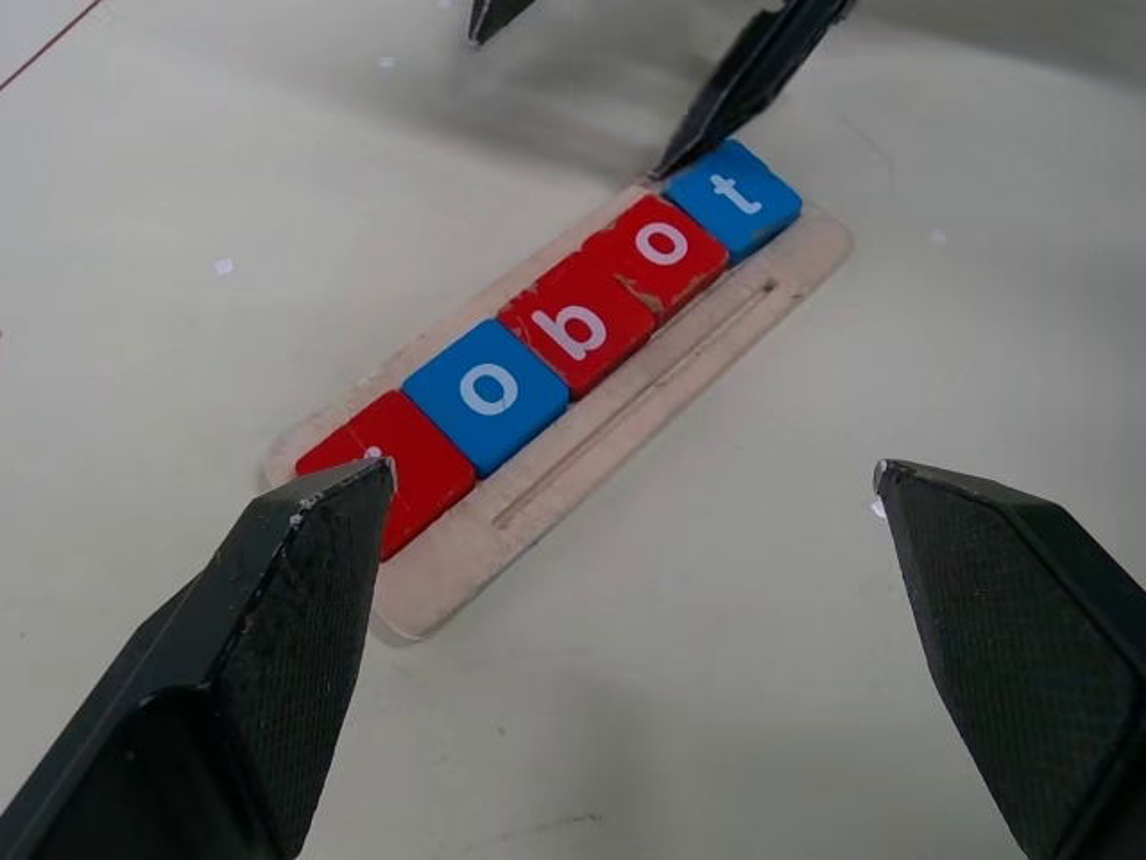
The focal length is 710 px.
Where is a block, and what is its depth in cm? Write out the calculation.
Position in the image: (491, 395)
Endpoints: (448, 347), (530, 440)
Size in the image = √((530 − 448)² + (440 − 347)²) = 124 px
True size ≈ 3.2 cm
Depth = focal length × true size ÷ size in the image = 710 × 3.2 ÷ 124 = 18.3 cm
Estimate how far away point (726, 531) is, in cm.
17.0
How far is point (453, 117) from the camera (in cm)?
22.0
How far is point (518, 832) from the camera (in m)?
0.141
